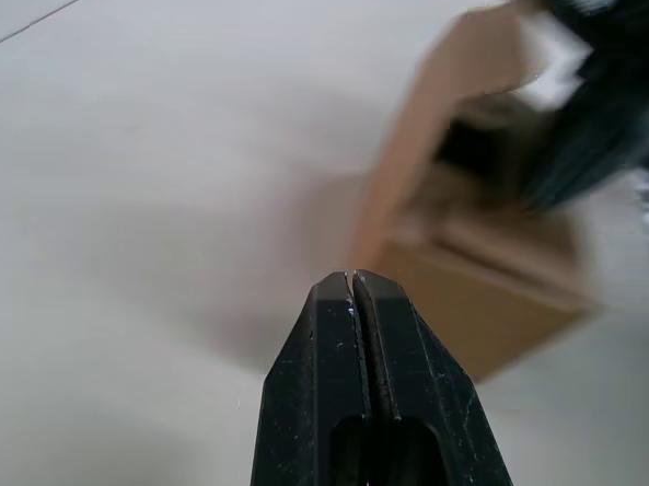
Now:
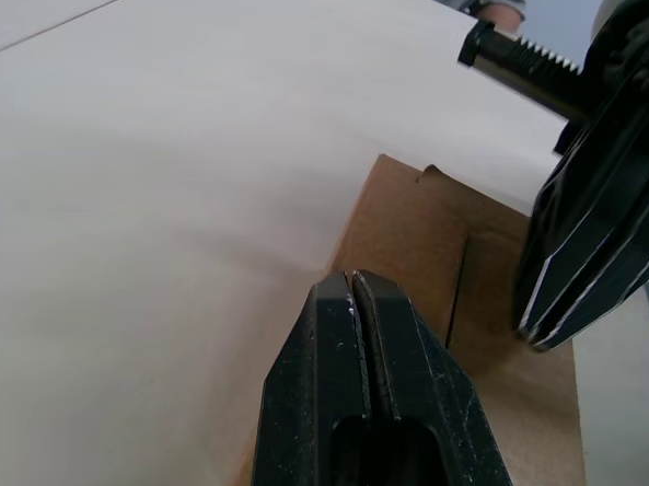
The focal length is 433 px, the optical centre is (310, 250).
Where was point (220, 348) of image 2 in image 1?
[305, 228]
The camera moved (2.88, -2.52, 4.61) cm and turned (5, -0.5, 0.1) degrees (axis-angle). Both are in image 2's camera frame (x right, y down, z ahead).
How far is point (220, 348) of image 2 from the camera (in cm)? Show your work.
Match in image 1: (305, 228)
Lens distortion: small
With the camera's turn undone = (305, 228) rotated by (-5, 0.5, -0.1) degrees = (309, 266)
Disparity in x = 309 - 220 = 89 px
Pixels from centre = 309 - 310 = -1 px
Depth = (focal length * move right - pixels from centre * move ahead) / disparity = (433 * 2.88 - (-1) * 4.61) / 89 = (1247.04 - (-4.61)) / 89 = 1251.65 / 89 = 14.1 cm
